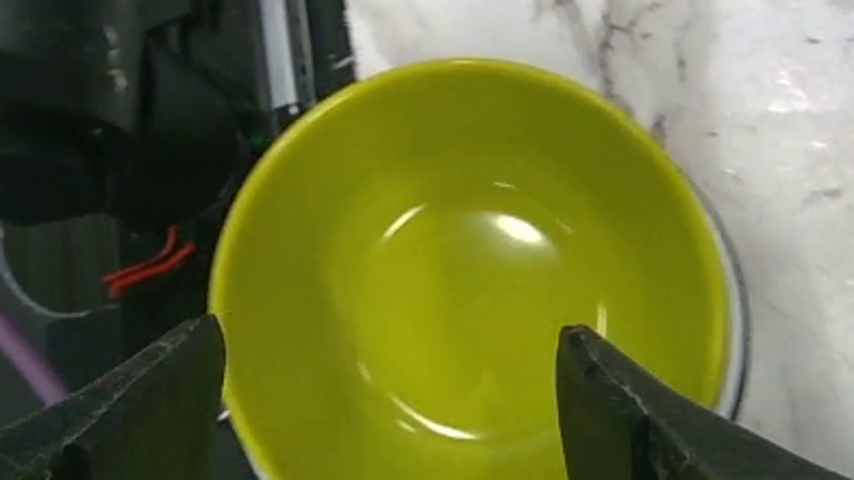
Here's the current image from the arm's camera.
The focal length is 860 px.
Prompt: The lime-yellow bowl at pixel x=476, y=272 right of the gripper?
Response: yep

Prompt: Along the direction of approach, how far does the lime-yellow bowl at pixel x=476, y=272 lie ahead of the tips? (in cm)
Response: 6.1

